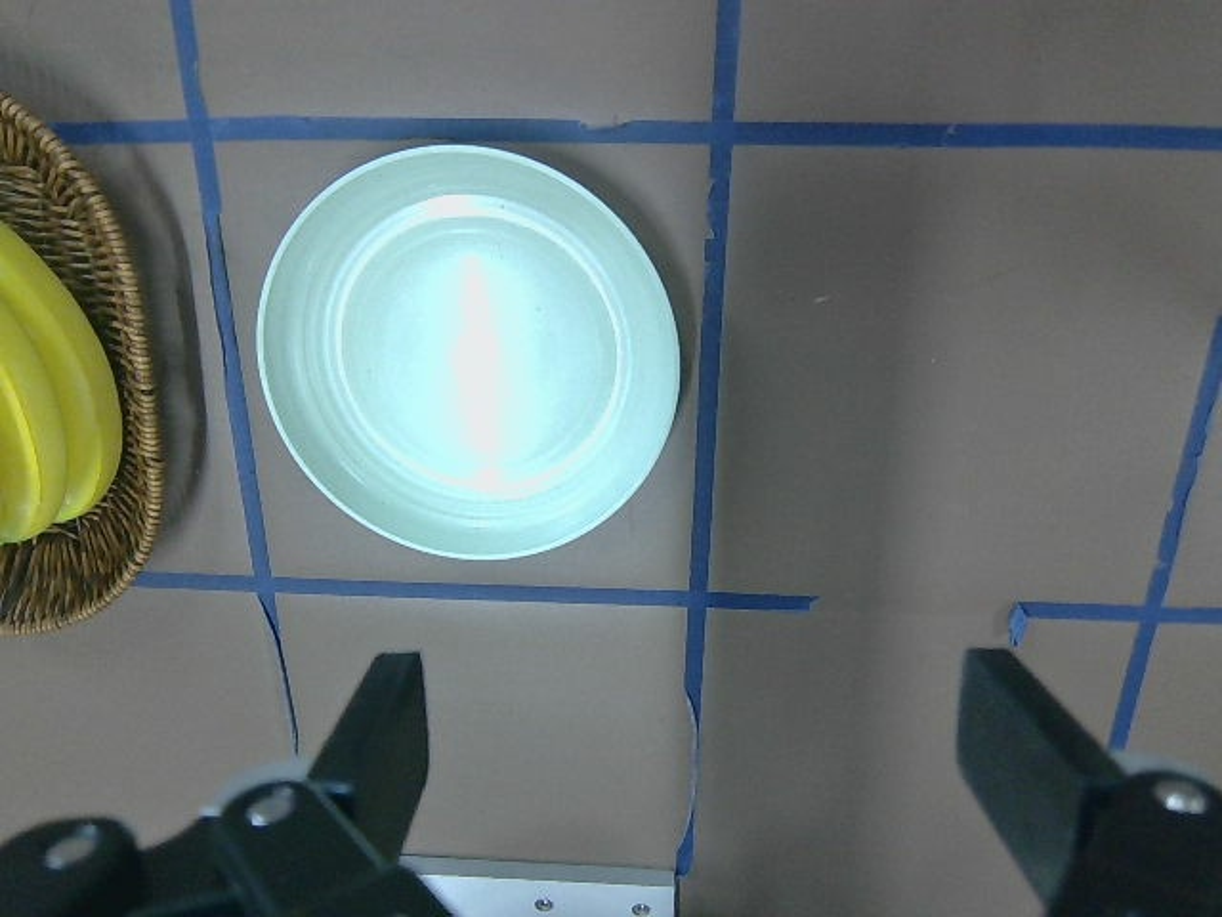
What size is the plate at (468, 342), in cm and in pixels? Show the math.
Physical size ≈ 19.7 cm
Edges: (275, 255), (661, 448)
Apparent size = √((661 − 275)² + (448 − 255)²) = 432 px
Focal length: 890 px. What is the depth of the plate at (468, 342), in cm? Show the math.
Depth = focal length × physical size / apparent size = 890 × 19.7 / 432 = 40.6 cm
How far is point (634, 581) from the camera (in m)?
0.48
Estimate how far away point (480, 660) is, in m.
0.50
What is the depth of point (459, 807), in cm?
53.9
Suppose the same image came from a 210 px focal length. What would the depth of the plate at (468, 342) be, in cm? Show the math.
Depth = focal length × physical size / apparent size = 210 × 19.7 / 432 = 9.6 cm
